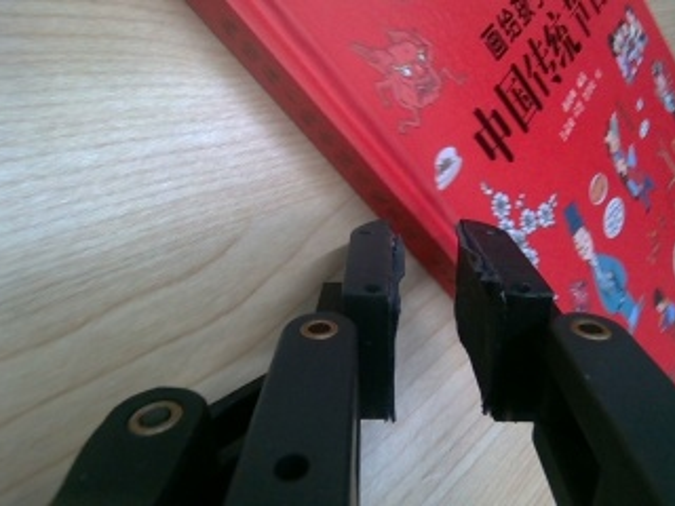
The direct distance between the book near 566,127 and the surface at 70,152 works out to 5.4 inches.
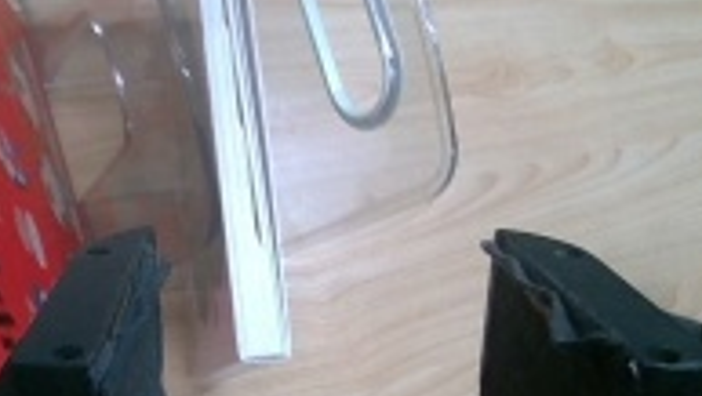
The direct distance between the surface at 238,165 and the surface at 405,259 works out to 8.3 inches.
